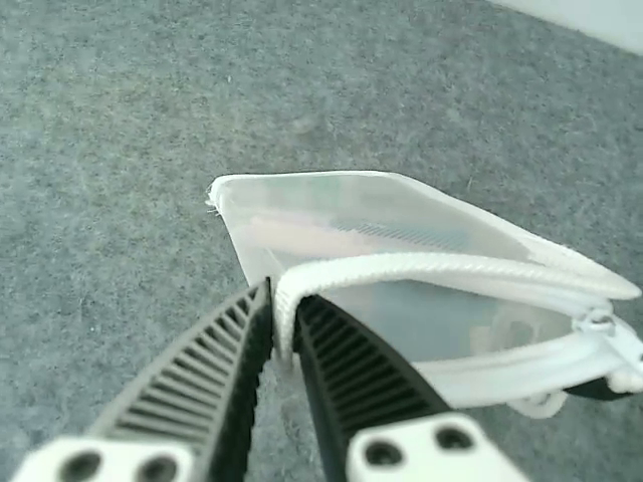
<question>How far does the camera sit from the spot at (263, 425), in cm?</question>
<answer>26.4 centimetres</answer>
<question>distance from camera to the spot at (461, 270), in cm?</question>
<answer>13.6 centimetres</answer>
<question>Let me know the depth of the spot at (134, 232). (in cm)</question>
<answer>28.6 centimetres</answer>
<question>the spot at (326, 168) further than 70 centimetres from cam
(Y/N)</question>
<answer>N</answer>
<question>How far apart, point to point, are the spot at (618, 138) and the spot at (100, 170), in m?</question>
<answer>0.377 metres</answer>
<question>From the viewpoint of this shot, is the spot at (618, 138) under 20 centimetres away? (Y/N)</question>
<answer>N</answer>
